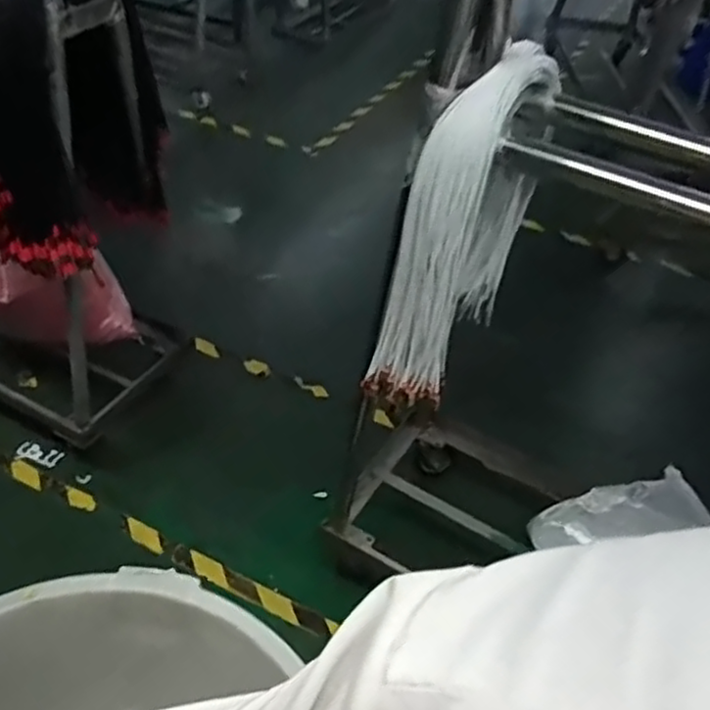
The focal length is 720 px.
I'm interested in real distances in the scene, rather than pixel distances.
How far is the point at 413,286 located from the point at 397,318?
64 millimetres

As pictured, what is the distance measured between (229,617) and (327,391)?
1.122 m

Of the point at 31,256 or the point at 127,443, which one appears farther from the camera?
the point at 127,443

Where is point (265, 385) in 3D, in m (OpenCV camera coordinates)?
(-0.238, 0.084, 1.888)

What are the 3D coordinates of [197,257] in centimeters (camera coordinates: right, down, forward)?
(-39.1, -23.4, 177.9)

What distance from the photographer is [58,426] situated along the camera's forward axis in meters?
1.539

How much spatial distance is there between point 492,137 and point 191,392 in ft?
3.662

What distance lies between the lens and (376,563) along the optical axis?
1309 millimetres

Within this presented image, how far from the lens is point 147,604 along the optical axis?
30.17 inches

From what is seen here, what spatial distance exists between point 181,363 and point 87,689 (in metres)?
1.118

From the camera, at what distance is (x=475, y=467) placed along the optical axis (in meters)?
1.586

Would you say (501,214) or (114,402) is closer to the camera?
(501,214)

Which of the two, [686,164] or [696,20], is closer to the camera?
[686,164]

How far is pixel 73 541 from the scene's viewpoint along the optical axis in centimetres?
145.1

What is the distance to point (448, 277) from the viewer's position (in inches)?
38.30

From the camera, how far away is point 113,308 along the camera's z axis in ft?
5.754

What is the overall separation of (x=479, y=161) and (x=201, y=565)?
95.3 cm

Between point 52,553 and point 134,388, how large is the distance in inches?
17.37

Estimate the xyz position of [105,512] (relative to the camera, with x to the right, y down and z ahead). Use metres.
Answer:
(-0.549, 0.345, 1.499)

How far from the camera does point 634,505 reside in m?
1.370

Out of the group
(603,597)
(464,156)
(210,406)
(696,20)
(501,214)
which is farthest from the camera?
(696,20)

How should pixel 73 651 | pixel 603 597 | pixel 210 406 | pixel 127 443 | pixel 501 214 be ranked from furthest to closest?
pixel 210 406 > pixel 127 443 > pixel 501 214 > pixel 73 651 > pixel 603 597

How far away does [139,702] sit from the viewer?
754 mm
